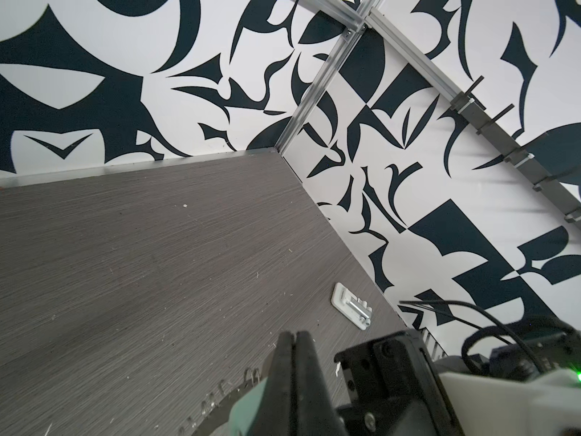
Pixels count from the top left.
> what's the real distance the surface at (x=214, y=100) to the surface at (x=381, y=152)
463 mm.
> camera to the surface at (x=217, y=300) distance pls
460 mm.
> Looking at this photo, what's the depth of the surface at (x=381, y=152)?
686 mm.
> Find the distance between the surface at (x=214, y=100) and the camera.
551 mm.
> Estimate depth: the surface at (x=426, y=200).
648 mm.
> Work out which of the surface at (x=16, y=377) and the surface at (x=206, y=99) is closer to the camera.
The surface at (x=16, y=377).
